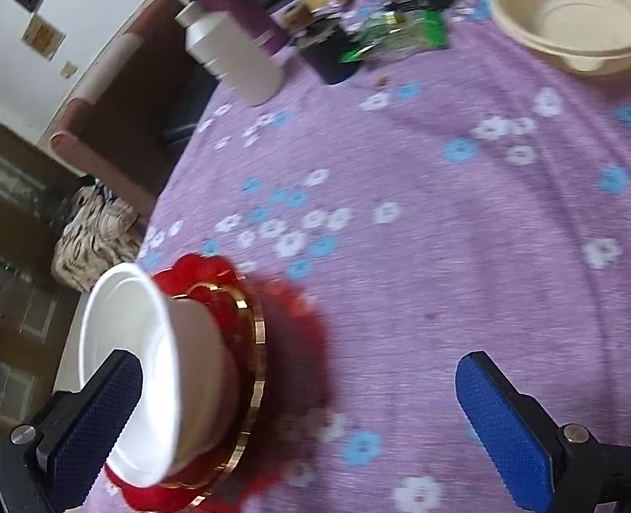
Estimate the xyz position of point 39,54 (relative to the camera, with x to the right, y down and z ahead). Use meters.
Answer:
(-1.859, -1.362, 1.796)

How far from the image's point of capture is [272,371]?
25.2cm

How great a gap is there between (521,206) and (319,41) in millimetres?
261

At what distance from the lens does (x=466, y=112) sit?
0.836ft

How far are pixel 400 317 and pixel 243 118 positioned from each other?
358 millimetres

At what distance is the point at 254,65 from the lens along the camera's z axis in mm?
424

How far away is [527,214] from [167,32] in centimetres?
178.0

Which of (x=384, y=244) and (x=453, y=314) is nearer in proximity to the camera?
(x=453, y=314)

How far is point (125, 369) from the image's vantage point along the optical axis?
0.096 m

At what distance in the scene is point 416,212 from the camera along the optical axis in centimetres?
24.6

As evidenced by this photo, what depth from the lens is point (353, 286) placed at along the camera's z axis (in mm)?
250

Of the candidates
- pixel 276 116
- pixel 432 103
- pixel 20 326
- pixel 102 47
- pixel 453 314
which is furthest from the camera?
pixel 20 326

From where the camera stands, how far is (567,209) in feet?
0.593

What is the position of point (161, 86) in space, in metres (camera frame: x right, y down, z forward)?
(-0.645, -0.719, 1.396)

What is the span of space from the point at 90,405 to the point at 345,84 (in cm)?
37.1

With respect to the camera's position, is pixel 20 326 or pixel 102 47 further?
pixel 20 326

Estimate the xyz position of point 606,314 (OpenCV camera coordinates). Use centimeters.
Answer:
(14.5, 3.0, 14.7)

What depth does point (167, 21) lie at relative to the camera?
4.703 feet

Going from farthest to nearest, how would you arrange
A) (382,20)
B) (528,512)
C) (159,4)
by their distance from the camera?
(159,4)
(382,20)
(528,512)

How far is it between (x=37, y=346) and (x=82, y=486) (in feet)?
10.569

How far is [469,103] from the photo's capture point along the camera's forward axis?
10.11 inches

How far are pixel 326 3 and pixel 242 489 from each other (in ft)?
1.886

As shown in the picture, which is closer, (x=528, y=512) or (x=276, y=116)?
(x=528, y=512)
